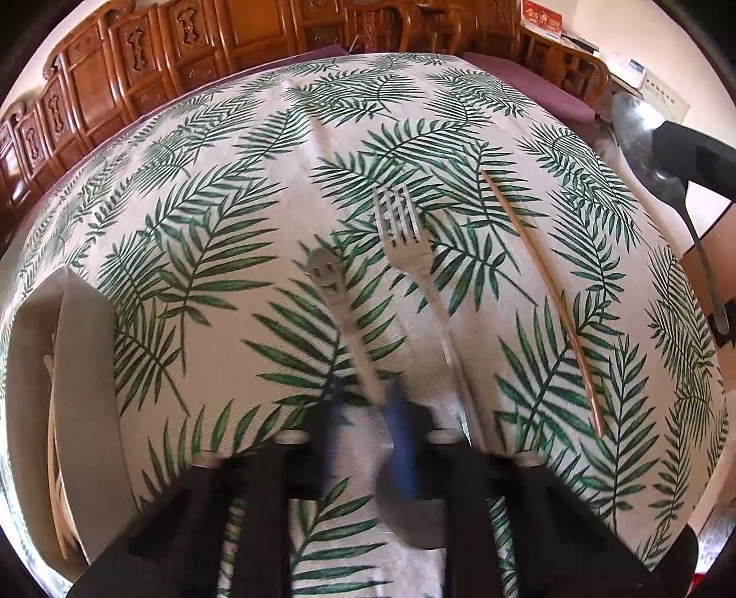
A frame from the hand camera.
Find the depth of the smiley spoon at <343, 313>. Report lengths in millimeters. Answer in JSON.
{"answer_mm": 145}

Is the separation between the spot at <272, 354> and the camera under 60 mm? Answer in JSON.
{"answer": false}

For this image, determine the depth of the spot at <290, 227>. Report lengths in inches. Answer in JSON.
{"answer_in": 6.7}

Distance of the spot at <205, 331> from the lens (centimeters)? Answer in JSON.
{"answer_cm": 14.1}

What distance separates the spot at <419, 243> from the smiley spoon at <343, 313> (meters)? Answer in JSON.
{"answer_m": 0.063}

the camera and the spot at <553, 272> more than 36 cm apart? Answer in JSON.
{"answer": false}

